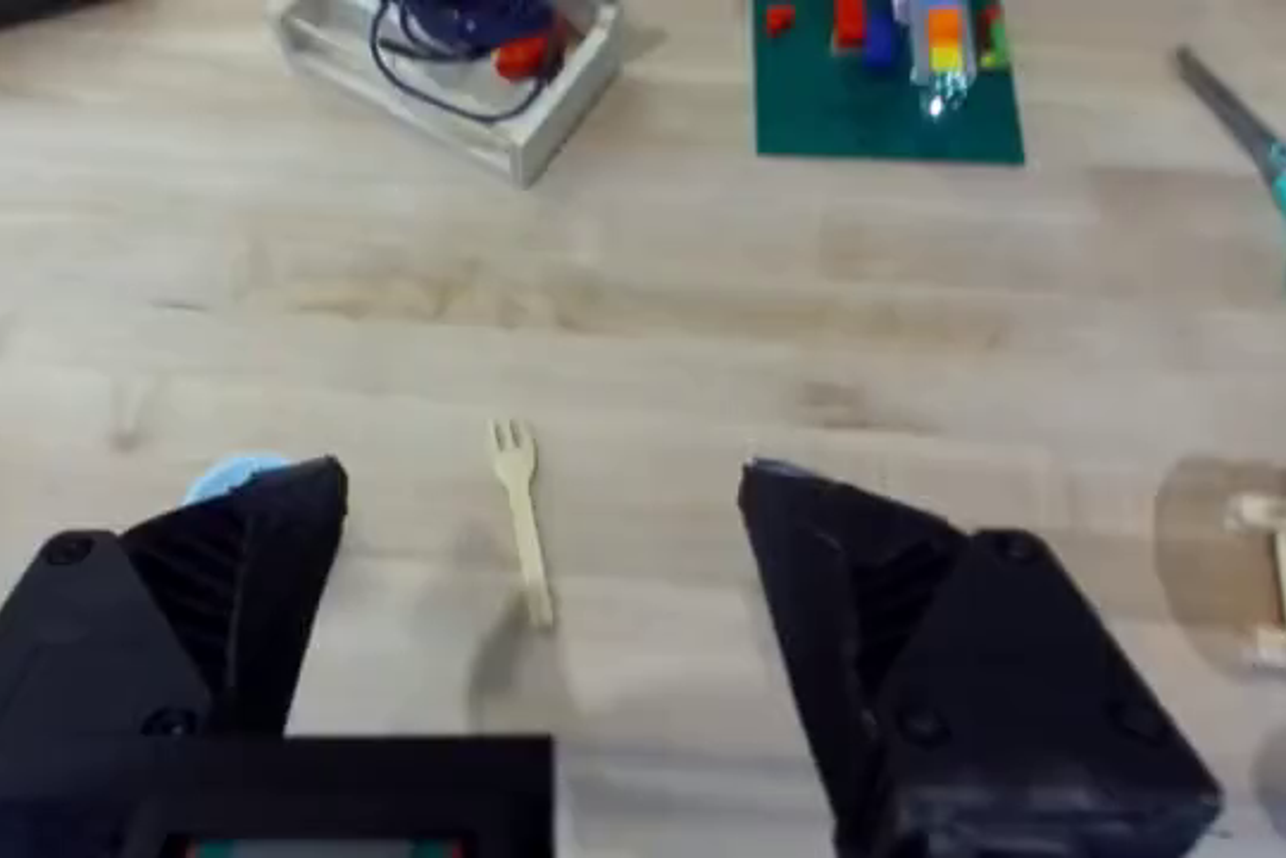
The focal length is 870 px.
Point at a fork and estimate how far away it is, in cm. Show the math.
Pixel: (510, 442)
Edge pixels: (508, 420), (533, 624)
Span in the image = sqrt((533 - 508)^2 + (624 - 420)^2) = 206 px
Actual span ≈ 10.7 cm
Depth = focal length * actual span / span in the image = 870 * 10.7 / 206 = 45.2 cm
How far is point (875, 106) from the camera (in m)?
0.54
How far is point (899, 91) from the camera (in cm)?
54.5
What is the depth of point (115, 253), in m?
0.51
